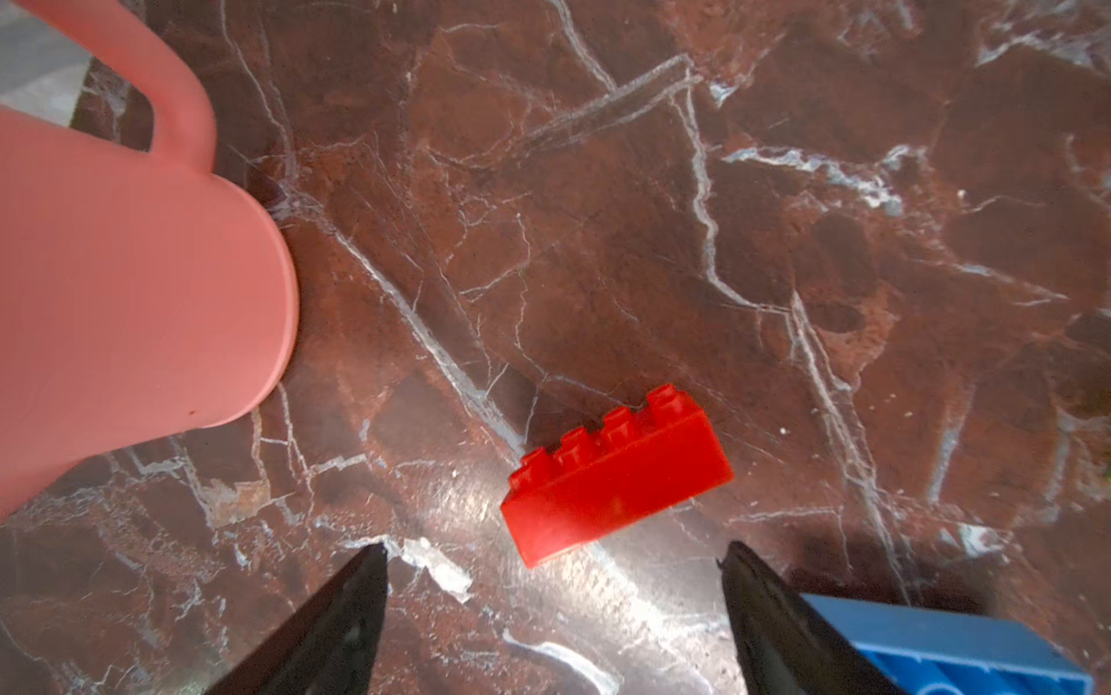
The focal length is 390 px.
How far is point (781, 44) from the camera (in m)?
0.123
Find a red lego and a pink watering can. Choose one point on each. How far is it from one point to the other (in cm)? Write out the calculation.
Red lego: at (619, 474), depth ≈ 10.9 cm
Pink watering can: at (148, 283), depth ≈ 10.6 cm
Gap across the image ≈ 13.8 cm
Depth gap = 10.9 - 10.6 = 0.3 cm
Total distance = √(gap across the image² + depth gap²) = √(13.8² + 0.3²) = 13.8 cm
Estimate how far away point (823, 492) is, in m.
0.129
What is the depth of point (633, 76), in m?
0.130
